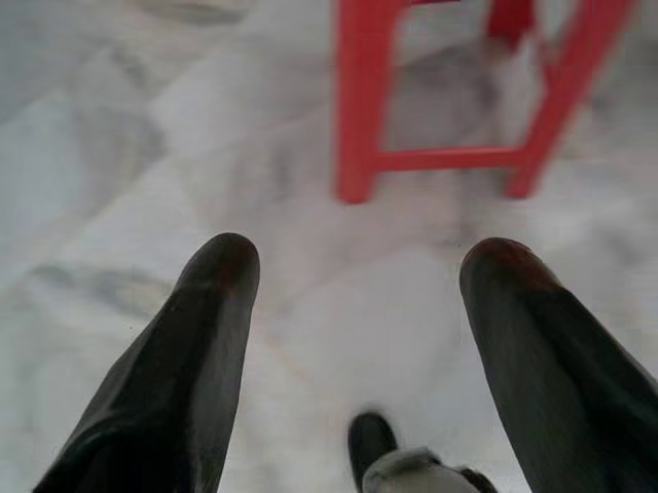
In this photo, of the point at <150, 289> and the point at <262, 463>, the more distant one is the point at <150, 289>.
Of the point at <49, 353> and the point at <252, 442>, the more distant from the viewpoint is the point at <49, 353>.
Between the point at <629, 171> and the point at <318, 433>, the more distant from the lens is the point at <629, 171>.
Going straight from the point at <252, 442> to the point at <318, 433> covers 10.0 cm.
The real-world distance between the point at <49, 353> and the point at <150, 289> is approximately 21.5 cm.
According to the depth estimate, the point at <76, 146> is 82.6 cm from the camera.
